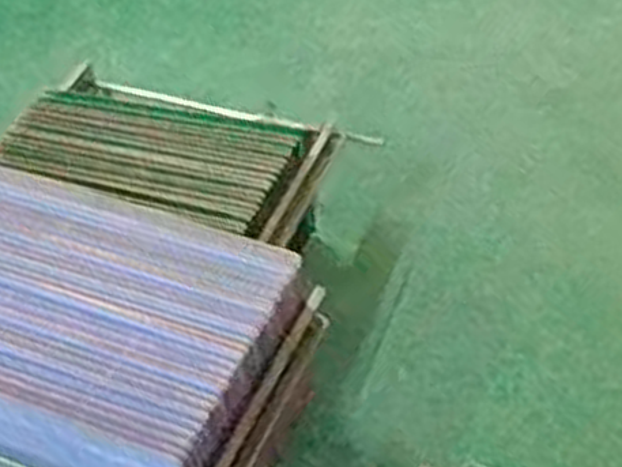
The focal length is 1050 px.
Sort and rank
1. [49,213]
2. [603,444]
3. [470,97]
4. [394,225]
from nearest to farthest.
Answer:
[49,213] → [603,444] → [394,225] → [470,97]

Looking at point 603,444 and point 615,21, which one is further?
point 615,21

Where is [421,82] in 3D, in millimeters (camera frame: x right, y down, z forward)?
(242, -332, 2312)

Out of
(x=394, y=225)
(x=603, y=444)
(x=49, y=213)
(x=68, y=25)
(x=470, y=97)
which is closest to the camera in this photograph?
(x=49, y=213)

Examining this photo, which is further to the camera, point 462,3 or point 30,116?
point 462,3

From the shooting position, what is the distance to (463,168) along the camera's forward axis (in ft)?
6.932

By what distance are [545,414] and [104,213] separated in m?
0.818

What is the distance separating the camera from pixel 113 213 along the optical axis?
158.5cm

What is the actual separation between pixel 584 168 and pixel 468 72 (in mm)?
372

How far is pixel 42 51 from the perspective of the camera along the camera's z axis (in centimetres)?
253.1

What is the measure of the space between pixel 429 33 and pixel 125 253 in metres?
1.149

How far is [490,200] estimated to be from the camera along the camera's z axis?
205.2 centimetres

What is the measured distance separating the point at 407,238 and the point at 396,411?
394 millimetres

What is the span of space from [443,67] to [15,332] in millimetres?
1204

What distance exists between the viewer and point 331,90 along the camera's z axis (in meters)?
2.309

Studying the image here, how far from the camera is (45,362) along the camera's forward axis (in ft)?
4.911

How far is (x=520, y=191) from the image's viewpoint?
2.061 meters

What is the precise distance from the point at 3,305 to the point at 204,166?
426mm

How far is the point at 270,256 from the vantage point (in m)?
1.485

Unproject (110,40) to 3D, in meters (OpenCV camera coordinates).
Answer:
(-0.483, -0.467, 2.557)

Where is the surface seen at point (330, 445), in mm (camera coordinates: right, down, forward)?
(32, 350, 1725)

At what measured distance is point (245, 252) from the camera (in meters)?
1.503
